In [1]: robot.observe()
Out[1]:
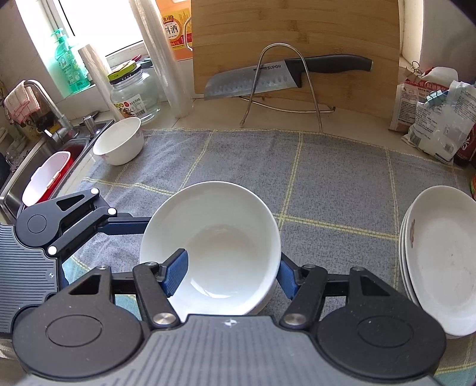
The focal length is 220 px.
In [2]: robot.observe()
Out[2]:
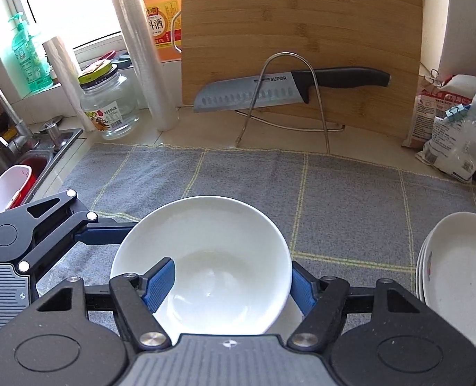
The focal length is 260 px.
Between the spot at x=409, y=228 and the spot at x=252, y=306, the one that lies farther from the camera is the spot at x=409, y=228.
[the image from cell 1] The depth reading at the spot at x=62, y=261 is 4.8 inches.
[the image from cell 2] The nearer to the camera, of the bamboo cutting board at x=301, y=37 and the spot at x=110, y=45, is the bamboo cutting board at x=301, y=37.
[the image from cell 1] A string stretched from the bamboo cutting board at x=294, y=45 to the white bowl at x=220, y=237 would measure 11.7 inches.
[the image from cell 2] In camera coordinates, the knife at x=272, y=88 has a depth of 13.0 inches.
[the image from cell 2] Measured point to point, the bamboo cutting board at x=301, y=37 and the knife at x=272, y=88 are 3.3 inches apart.
